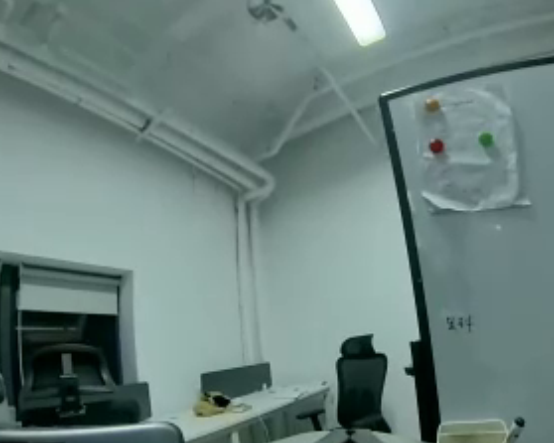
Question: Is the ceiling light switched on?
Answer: Yes, it is on.

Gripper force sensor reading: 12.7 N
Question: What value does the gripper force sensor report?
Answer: 12.7 N

Question: Along the camera's viewing axis, how much farther is the surface at (286, 398) than the surface at (419, 104)?
Answer: ~144 cm

Question: What distance is the spot seen at (517, 430) from the camera at?
Answer: ~27 cm

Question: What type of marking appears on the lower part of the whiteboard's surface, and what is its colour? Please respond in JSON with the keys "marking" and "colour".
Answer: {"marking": "handwriting", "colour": "black"}

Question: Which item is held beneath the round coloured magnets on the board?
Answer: A wrinkled sheet of paper.

